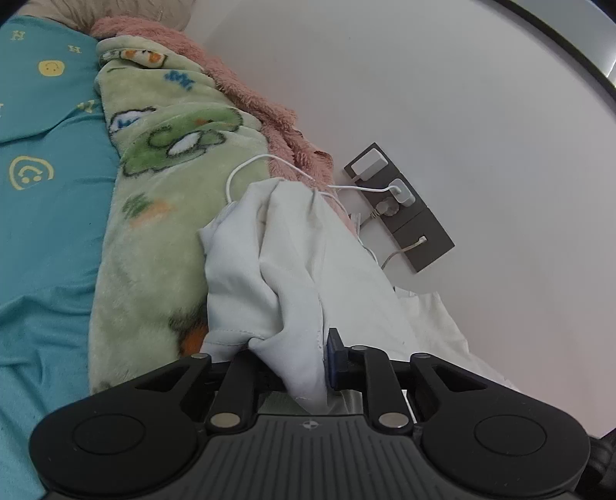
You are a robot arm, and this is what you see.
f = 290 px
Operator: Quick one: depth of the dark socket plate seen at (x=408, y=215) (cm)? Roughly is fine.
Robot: 49 cm
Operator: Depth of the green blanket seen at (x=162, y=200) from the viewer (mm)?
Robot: 234 mm
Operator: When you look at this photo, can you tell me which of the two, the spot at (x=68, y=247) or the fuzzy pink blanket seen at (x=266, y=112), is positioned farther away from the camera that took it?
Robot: The fuzzy pink blanket seen at (x=266, y=112)
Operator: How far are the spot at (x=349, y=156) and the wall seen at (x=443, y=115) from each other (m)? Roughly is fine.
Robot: 0.21 m
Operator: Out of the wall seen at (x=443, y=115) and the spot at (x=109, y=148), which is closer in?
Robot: The spot at (x=109, y=148)
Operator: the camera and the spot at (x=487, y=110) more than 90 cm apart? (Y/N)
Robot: N
